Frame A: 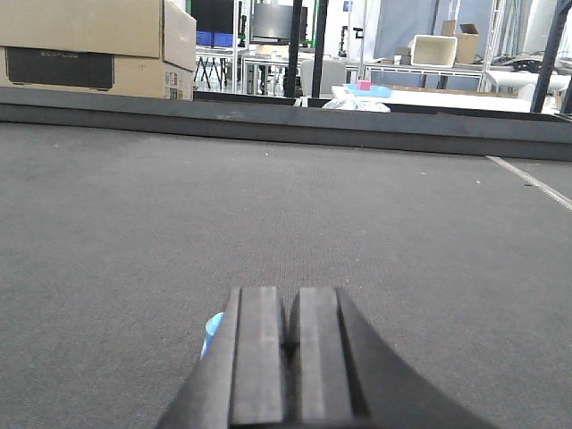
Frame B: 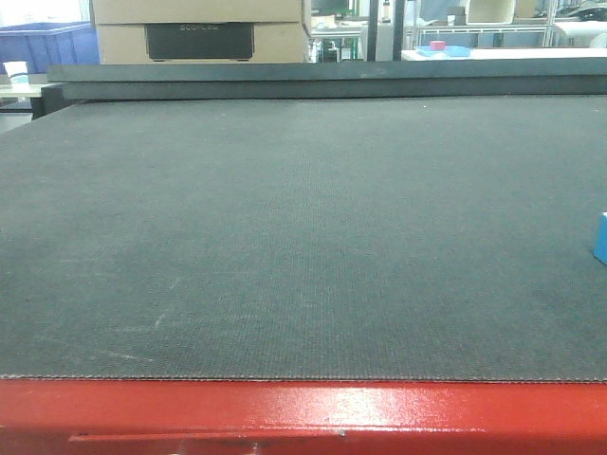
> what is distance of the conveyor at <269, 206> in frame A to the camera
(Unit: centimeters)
62.5
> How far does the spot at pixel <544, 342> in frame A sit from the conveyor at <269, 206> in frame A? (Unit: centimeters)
36.5
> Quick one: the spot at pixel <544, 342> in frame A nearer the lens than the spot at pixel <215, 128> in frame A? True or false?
True
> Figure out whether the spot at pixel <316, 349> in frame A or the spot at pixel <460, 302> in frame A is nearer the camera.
spot at pixel <316, 349> in frame A
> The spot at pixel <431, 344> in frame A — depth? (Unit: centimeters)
36.0
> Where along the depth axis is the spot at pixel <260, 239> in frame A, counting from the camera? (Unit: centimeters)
52.4
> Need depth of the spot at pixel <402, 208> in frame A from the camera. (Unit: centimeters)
64.5
